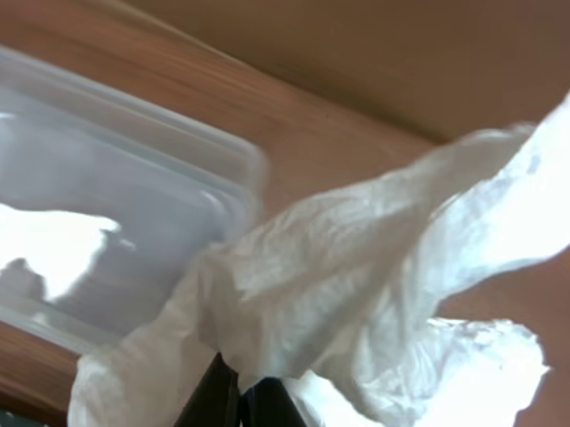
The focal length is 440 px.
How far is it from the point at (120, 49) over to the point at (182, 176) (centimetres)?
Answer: The real-world distance between the point at (120, 49) and the point at (182, 176) is approximately 17.2cm.
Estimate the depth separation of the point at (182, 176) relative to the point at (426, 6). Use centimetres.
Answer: Behind the point at (426, 6), at a greater camera distance, sits the point at (182, 176), by 9.6cm.
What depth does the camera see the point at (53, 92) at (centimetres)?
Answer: The camera is separated from the point at (53, 92) by 37.5cm.
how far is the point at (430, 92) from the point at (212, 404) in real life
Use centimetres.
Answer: The point at (430, 92) lies at a distance from the point at (212, 404) of about 39.6cm.
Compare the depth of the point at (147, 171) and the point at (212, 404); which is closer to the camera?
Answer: For the point at (147, 171) versus the point at (212, 404), closer to the camera is the point at (212, 404).
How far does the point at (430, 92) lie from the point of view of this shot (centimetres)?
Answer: The point at (430, 92) appears at a camera distance of 41.1cm.
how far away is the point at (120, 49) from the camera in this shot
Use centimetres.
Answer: The distance from the camera to the point at (120, 49) is 47.1cm.
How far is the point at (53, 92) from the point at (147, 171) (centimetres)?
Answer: As the crow flies, the point at (53, 92) to the point at (147, 171) is 10.8cm.
